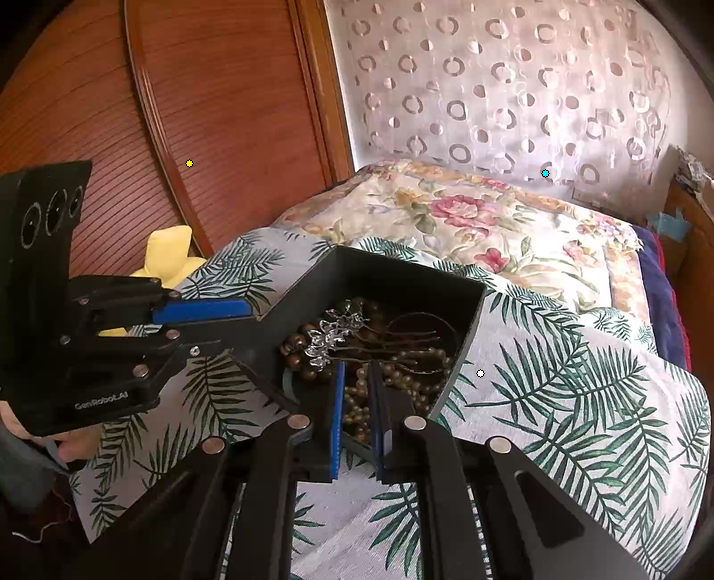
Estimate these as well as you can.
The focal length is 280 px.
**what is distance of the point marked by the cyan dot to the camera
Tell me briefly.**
1.345 m.

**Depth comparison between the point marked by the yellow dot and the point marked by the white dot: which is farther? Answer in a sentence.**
The point marked by the yellow dot, it's more distant.

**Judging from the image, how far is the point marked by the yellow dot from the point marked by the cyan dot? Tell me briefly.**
1.941 m

